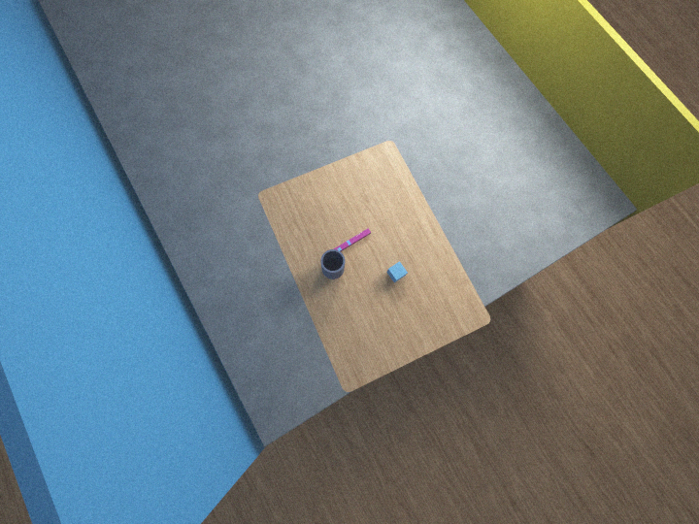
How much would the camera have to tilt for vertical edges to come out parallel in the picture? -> 75 degrees
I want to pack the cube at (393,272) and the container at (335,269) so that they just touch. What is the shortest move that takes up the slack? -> 110 mm
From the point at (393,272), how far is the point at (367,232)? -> 131 mm
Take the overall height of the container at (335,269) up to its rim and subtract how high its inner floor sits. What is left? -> 71 mm
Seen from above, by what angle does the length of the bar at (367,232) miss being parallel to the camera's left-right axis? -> 33 degrees
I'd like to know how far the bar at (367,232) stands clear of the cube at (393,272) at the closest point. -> 109 mm
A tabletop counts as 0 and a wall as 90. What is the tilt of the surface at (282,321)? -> 0 degrees
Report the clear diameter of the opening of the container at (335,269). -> 49 mm
